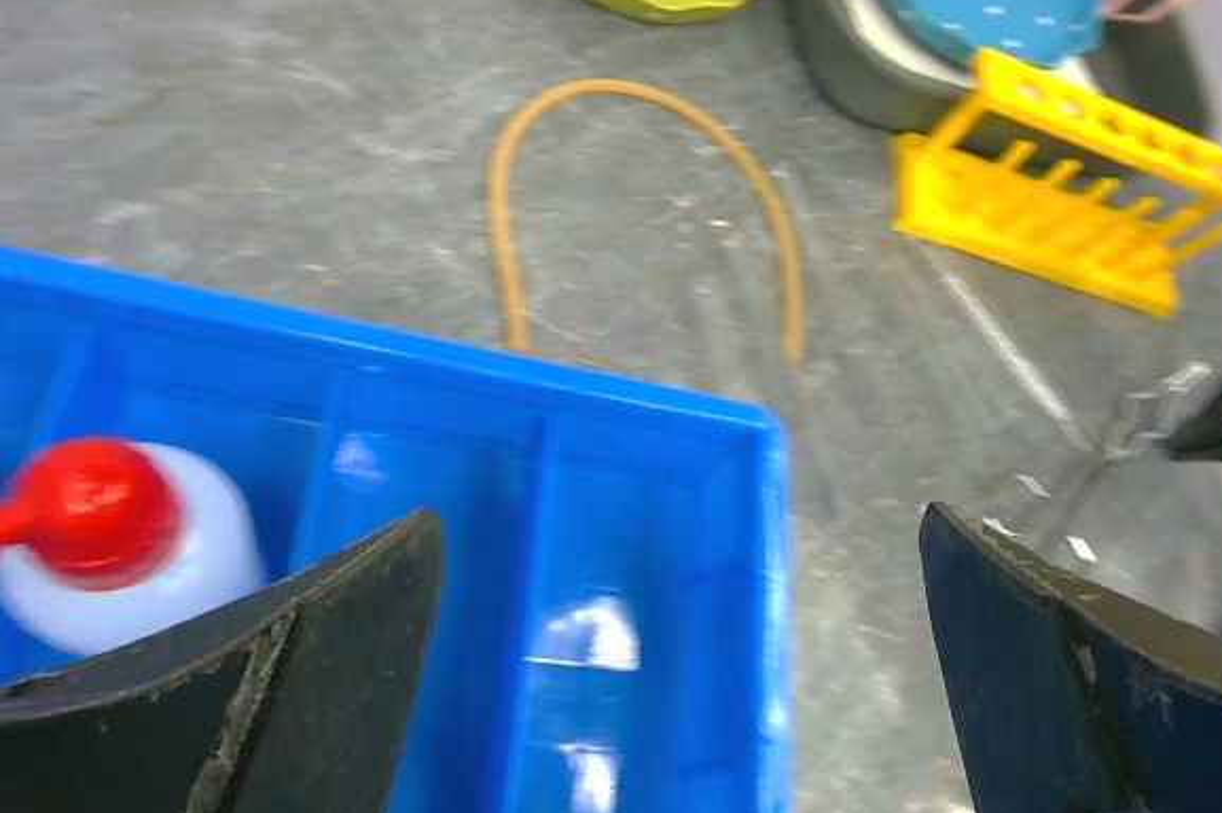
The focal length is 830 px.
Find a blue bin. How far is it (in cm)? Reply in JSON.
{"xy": [596, 775], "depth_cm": 34.3}
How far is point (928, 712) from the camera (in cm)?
41.7
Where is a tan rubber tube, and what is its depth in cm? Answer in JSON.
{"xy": [589, 87], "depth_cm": 48.5}
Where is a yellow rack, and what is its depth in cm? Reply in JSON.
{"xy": [981, 206], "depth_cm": 55.6}
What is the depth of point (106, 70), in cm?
38.2
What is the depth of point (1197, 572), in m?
0.527
